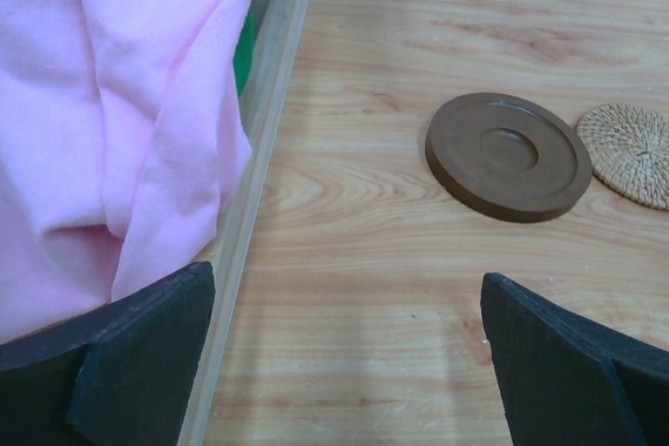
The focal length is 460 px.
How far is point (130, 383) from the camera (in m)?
0.095
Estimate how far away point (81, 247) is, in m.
0.184
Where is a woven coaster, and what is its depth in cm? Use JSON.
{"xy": [655, 164], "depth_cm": 31.4}
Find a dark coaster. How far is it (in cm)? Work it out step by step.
Position in the image: (507, 157)
Edge pixels: (431, 124), (584, 192)
Size in the image = √((584 − 431)² + (192 − 124)²) = 167 px
Actual size ≈ 10.6 cm
Distance = focal length × actual size / size in the image = 460 × 10.6 / 167 = 29.2 cm
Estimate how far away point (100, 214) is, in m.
0.174
